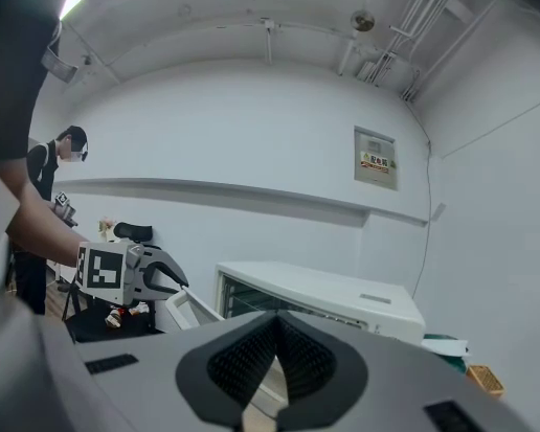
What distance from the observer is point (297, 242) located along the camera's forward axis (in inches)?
48.76

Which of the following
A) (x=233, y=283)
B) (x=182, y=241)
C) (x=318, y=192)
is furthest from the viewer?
(x=182, y=241)

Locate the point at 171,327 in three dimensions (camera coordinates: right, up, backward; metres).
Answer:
(-0.936, -1.012, -1.117)

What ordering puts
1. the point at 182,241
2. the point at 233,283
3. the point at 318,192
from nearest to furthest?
the point at 233,283 < the point at 318,192 < the point at 182,241

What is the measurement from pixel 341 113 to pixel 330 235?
1142 mm

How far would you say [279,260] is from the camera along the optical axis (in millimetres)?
1219

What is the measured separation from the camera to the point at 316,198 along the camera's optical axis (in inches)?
47.10

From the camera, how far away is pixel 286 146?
1222 millimetres

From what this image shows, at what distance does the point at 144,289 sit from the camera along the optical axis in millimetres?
219

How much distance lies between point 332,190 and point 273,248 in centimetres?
64.1

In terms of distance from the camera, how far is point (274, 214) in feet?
4.186

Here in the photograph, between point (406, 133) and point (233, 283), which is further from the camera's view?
point (406, 133)

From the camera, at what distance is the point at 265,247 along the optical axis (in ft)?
4.062

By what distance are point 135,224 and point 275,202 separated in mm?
1385

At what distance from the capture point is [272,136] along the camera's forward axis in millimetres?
1240

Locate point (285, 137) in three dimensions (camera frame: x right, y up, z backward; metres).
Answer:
(0.120, 0.645, -1.236)

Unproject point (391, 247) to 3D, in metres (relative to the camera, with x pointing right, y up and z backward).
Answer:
(1.023, -0.243, -1.102)

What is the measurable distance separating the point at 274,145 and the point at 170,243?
3.994 ft

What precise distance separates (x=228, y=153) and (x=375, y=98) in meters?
1.649

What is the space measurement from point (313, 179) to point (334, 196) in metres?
0.204

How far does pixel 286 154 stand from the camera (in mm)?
1212

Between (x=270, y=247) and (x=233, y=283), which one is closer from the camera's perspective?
(x=233, y=283)

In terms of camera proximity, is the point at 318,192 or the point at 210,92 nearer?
the point at 318,192
